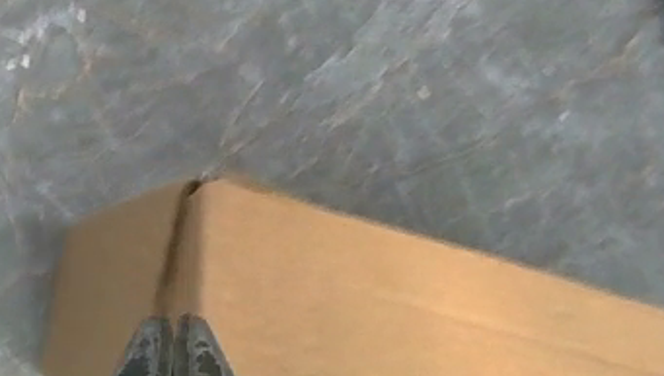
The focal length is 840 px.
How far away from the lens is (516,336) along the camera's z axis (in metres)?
0.200

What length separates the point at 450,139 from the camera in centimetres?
42.0

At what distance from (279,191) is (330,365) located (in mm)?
210

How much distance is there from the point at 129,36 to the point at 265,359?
0.746ft

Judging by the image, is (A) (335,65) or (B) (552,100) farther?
(B) (552,100)

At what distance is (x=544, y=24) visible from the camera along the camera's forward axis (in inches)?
17.65

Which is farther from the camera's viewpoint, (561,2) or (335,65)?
(561,2)

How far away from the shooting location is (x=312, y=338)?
17.3 cm

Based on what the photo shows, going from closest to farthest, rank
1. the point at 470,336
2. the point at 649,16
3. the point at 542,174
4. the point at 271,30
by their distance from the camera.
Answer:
the point at 470,336, the point at 271,30, the point at 542,174, the point at 649,16

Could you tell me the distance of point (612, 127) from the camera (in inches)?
18.15

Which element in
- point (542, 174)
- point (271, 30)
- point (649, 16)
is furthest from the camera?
point (649, 16)

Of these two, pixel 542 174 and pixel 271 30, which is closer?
pixel 271 30

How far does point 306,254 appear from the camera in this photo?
0.177 meters

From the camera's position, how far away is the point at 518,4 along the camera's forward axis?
1.454 feet

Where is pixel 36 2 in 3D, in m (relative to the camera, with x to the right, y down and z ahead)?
(-0.124, -0.078, 0.340)

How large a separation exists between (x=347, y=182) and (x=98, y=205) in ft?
0.380

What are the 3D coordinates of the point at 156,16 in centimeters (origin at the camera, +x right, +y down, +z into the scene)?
(-7.7, -7.4, 36.2)

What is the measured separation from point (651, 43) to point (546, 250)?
12.7 cm

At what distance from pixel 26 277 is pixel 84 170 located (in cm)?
5.1

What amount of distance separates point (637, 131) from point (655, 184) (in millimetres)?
29

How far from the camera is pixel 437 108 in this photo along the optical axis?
41.8 cm

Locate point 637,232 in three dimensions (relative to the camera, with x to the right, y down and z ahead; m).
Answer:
(0.153, 0.024, 0.462)

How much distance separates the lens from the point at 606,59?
0.463m
